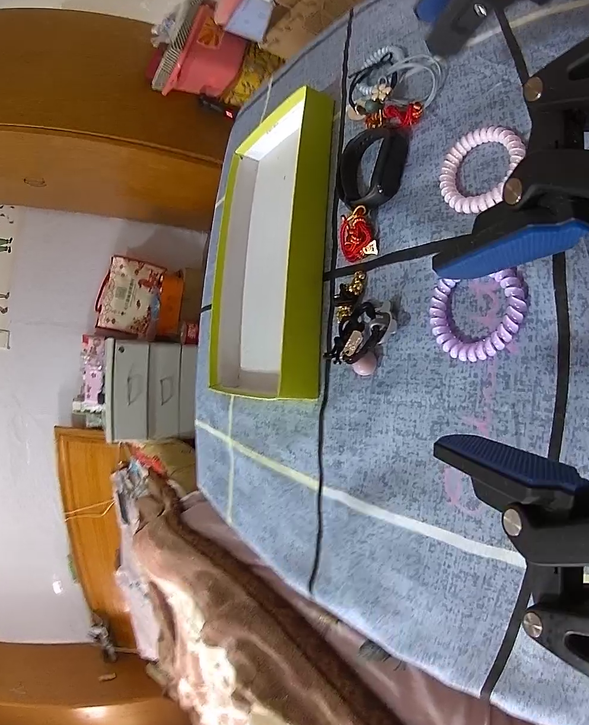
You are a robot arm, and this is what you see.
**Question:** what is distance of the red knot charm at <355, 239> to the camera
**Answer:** Maybe 8.7 in.

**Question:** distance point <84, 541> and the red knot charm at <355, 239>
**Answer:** About 79.4 in, straight-line.

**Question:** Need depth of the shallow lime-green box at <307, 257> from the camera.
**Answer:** Maybe 10.2 in.

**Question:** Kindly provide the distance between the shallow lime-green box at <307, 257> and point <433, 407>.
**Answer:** About 5.6 in apart.

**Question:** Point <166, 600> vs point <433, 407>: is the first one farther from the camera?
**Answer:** Yep.

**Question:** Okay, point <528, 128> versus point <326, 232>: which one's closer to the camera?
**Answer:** Point <528, 128> is in front.

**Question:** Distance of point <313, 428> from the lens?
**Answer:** It's about 10.5 in away.

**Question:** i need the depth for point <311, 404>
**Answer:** 10.7 in or so.

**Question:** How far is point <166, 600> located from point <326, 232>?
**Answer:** Close to 54.3 in.

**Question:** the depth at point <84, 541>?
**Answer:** Approximately 59.9 in.

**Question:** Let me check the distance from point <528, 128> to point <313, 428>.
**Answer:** Approximately 9.5 in.

